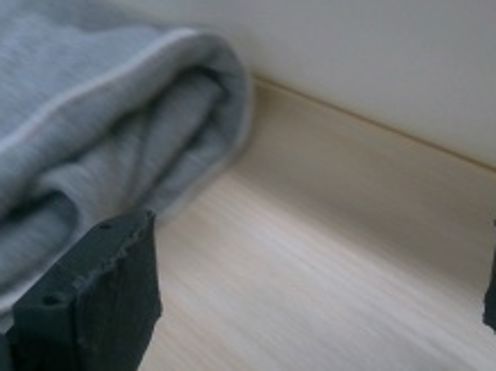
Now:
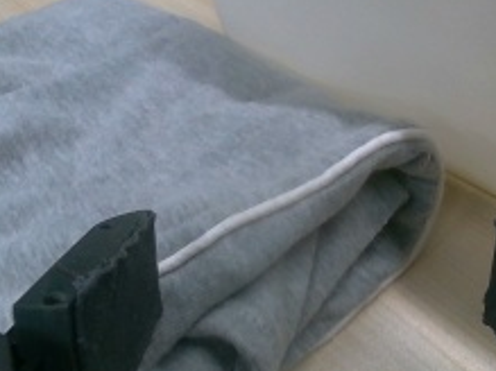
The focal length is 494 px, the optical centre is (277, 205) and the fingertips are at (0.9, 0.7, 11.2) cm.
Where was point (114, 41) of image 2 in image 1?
out of view
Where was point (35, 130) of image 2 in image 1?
out of view
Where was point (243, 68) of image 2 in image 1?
[99, 12]
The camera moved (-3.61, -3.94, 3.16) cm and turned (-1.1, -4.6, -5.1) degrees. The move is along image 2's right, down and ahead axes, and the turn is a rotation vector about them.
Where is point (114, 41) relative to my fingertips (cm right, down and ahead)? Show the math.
Match in image 1: out of view, so can't triangulate
Depth ~ 20.1 cm
Right of the camera = (x - centre x) * depth / focal length = (114 - 277) * 20.1 / 494 = -6.6 cm
Down from the camera = (y - centre y) * depth / focal length = (41 - 205) * 20.1 / 494 = -6.7 cm
Offset = (right, down, depth) - fingertips = (-6.6, -6.7, 20.1) - (0.9, 0.7, 11.2) = (-7.5, -7.4, 8.9) cm
Is that point where the fingertips would close? no
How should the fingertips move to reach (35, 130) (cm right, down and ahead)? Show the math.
Match in image 1: out of view, so can't triangulate
Depth ~ 17.5 cm
Right of the camera = (x - centre x) * depth / focal length = (35 - 277) * 17.5 / 494 = -8.6 cm
Down from the camera = (y - centre y) * depth / focal length = (130 - 205) * 17.5 / 494 = -2.7 cm
Offset = (right, down, depth) - fingertips = (-8.6, -2.7, 17.5) - (0.9, 0.7, 11.2) = (-9.5, -3.4, 6.3) cm
Is that point where the fingertips would close? no
